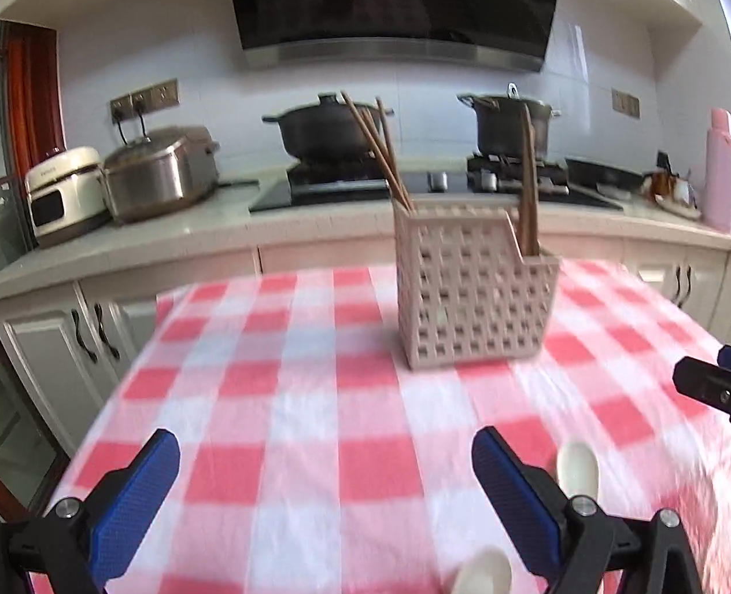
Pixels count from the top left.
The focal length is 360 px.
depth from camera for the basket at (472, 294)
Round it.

Around 30 cm.

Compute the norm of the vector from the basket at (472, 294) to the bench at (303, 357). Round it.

Around 18 cm.

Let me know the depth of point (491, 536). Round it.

Around 17 cm.

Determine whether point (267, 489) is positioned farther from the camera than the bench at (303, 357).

Nope.

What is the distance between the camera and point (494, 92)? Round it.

Around 101 cm.

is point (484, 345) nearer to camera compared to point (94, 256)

Yep.

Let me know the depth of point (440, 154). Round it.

Around 109 cm.

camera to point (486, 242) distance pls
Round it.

Around 28 cm.

